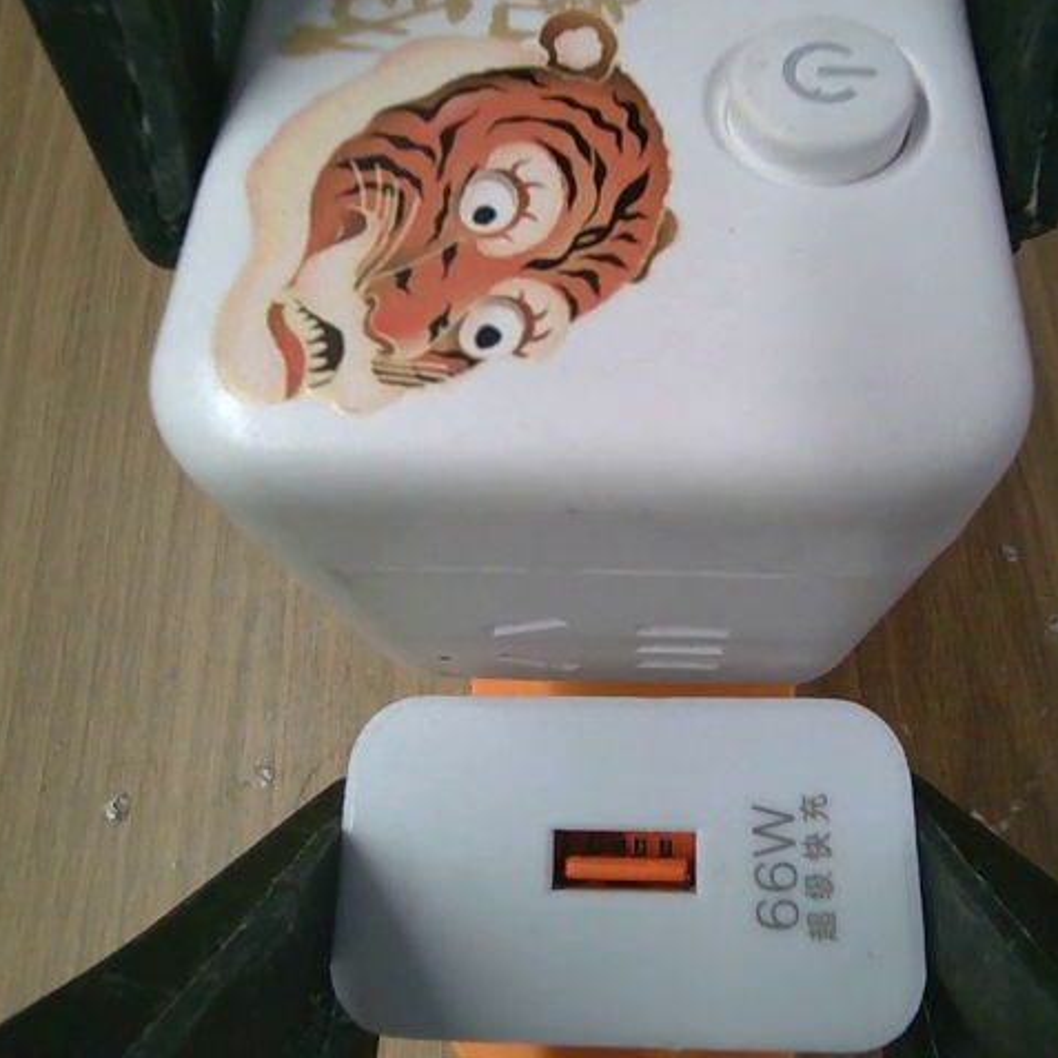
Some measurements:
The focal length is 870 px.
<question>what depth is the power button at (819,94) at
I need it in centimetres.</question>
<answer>Approx. 5.7 centimetres.</answer>
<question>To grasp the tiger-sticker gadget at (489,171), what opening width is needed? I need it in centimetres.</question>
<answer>Approx. 2.9 centimetres.</answer>
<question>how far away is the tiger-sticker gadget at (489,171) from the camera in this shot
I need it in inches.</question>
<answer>Approx. 2.3 inches.</answer>
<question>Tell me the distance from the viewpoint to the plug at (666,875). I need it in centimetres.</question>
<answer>Approx. 7.4 centimetres.</answer>
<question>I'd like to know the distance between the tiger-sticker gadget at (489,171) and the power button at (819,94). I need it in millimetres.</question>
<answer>Approx. 23 millimetres.</answer>
